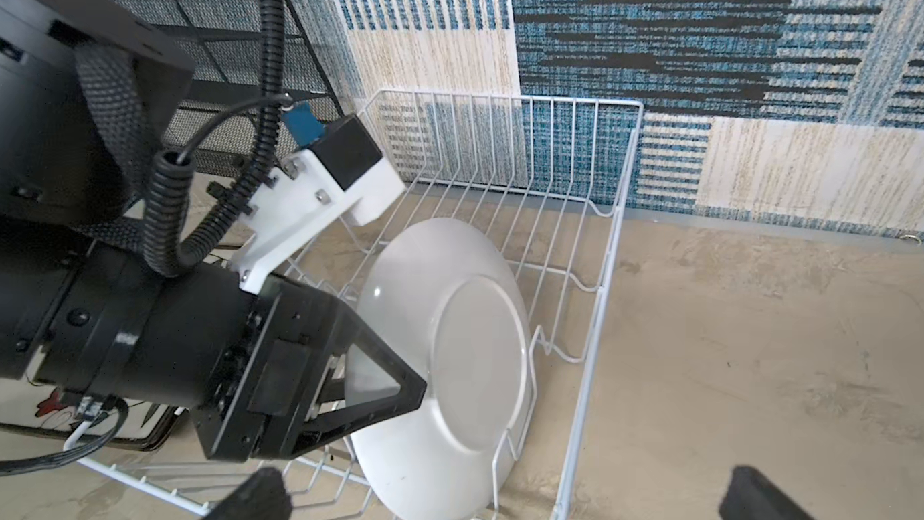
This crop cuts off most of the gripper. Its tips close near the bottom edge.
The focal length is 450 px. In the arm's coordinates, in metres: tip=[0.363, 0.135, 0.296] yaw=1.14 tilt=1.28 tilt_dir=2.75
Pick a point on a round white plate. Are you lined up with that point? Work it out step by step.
Round white plate: pixel (440, 301)
Going straight down, the gripper lands: below the image
Offset right in the image ≈ -0.054 m
Offset up in the image ≈ 0.150 m
Image right, in the arm's axes = (cos(yaw), sin(yaw)) = (cos(1.14), sin(1.14)) = (0.418, 0.909)
Image up, in the arm's axes = (-sin(yaw), cos(yaw)) = (-0.909, 0.418)
Move = offset right × image right + offset up × image up = -0.054 × (0.418, 0.909) + 0.150 × (-0.909, 0.418) = (-0.159, 0.014) m
New position = tip + move = (0.363, 0.135) + (-0.159, 0.014) = (0.204, 0.149) m
Length of the move = √((-0.159)² + 0.014²) = 0.160 m
Lined up (within 0.02 m)? 0.160 ≥ 0.02, so no
